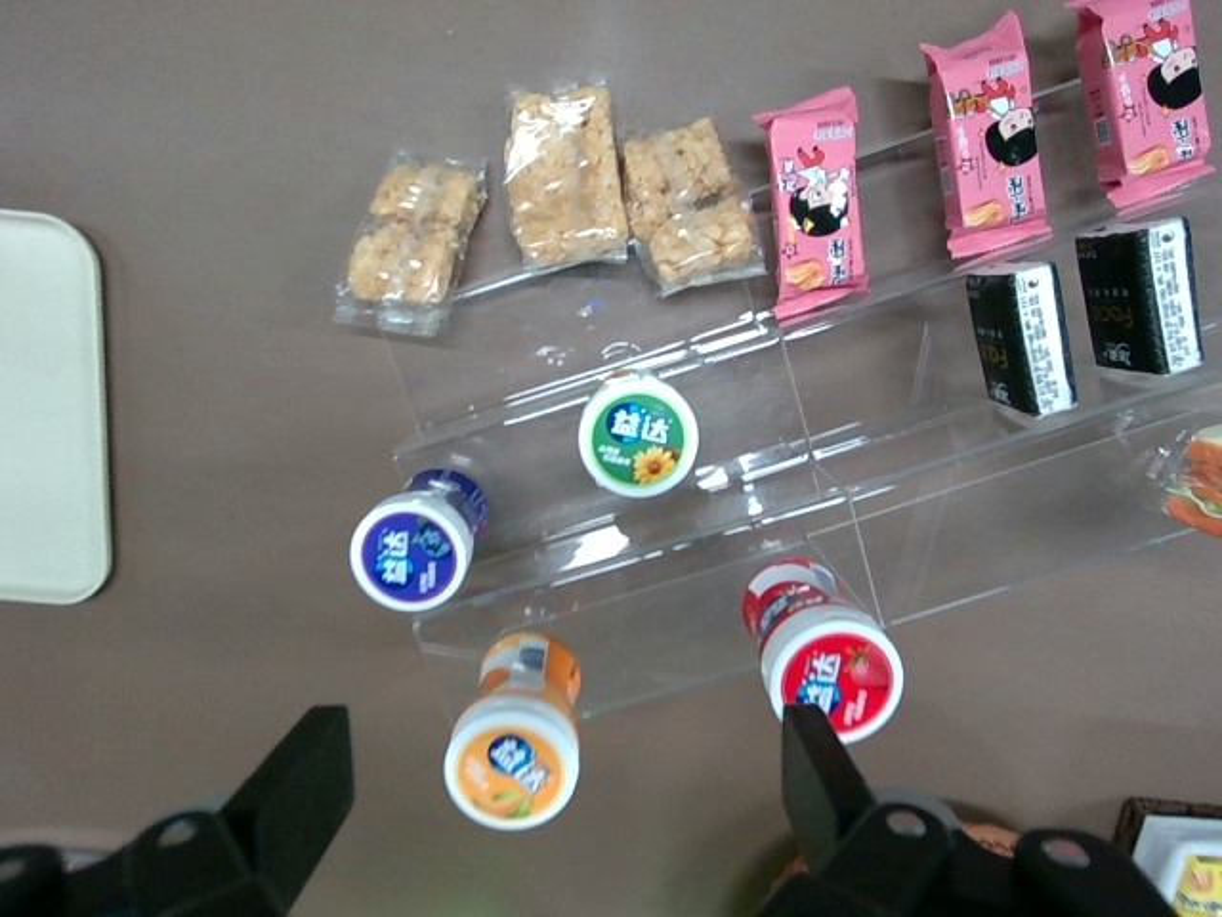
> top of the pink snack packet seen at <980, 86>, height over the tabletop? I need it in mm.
68 mm
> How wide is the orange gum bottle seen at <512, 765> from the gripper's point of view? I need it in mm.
49 mm
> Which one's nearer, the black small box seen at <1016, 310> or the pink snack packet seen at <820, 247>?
the black small box
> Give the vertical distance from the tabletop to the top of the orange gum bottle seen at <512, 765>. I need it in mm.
234 mm
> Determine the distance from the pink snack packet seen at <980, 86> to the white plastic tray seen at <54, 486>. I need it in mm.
649 mm
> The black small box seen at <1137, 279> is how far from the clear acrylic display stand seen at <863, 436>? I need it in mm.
189 mm
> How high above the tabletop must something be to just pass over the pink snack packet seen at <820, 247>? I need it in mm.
68 mm
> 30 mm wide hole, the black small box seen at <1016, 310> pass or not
no
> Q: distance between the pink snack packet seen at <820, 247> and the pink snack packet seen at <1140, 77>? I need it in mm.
198 mm
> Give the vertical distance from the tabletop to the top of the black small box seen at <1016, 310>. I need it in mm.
145 mm
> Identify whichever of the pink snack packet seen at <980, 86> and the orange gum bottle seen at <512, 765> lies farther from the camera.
the pink snack packet
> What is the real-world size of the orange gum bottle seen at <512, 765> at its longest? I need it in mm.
92 mm
